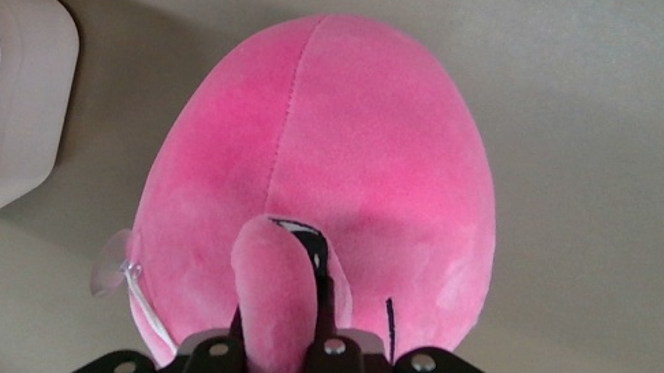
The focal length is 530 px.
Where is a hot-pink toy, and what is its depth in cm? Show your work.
Position in the image: (331, 125)
Edge pixels: (133, 314), (475, 124)
Size in pixels = sqrt((475 - 133)**2 + (314 - 124)**2) = 391 px
Actual size ~ 14.2 cm
Distance = focal length * actual size / size in pixels = 530 * 14.2 / 391 = 19.2 cm
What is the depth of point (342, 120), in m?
0.18
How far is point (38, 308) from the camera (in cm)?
55.5
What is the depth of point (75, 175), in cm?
51.5
